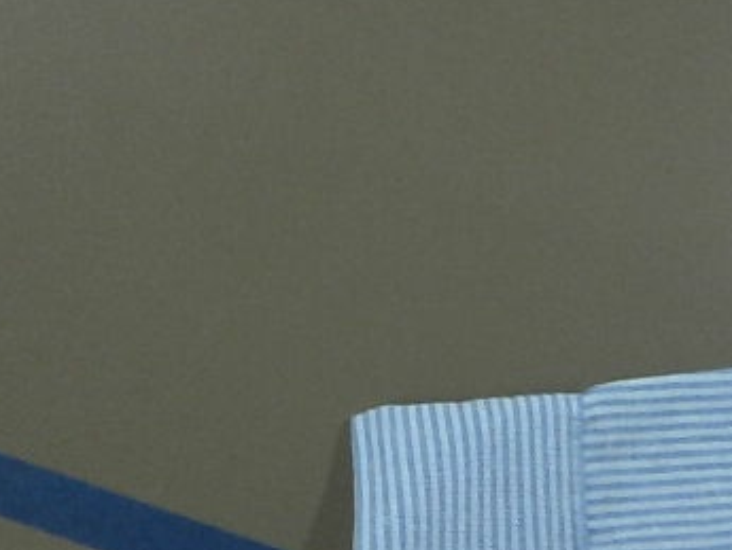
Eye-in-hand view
range to the cuff at (472,544)	17 cm
range to the surface at (476,143)	20 cm
distance from camera to the surface at (580,447)	18 cm
3D dist the cuff at (472,544) to the surface at (476,143)	8 cm
d(the surface at (637,306), the surface at (563,434))	3 cm
estimated 3D distance, the surface at (554,238) to the surface at (701,345)	4 cm
